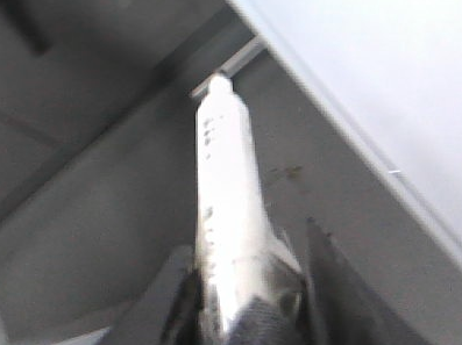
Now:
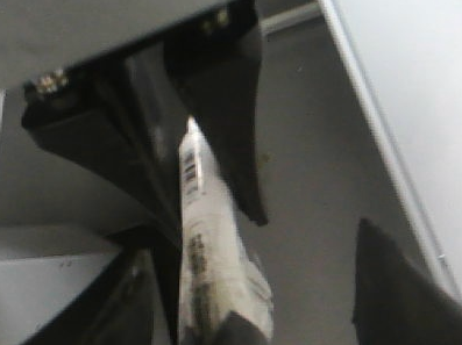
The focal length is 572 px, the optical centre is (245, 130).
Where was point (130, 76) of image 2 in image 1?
out of view
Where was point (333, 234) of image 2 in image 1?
[389, 223]
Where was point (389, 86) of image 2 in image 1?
[289, 40]
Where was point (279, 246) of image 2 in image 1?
[341, 255]
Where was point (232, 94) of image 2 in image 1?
moved
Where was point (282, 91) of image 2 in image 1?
[291, 105]
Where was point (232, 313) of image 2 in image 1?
moved
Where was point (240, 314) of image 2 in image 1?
moved
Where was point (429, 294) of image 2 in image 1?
on the gripper
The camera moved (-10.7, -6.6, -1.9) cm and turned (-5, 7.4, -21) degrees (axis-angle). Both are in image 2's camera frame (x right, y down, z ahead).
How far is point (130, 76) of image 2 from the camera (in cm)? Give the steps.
In image 1: out of view, so can't triangulate
Estimated depth ~ 15.4 cm
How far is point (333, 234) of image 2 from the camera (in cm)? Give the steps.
In image 1: (389, 223)
Lens distortion: small
With the camera's turn undone = (389, 223) rotated by (5, -7.4, 21) degrees = (280, 203)
Disparity in x = 280 - 333 = -53 px
Pixels from centre = 280 - 245 = 35 px
Depth = (focal length * move right - pixels from centre * move ahead) / disparity = (572 * (-10.7) - 35 * (-1.9)) / (-53) = (-6120.4 - (-66.5)) / (-53) = -6053.9 / (-53) = 114.2 cm
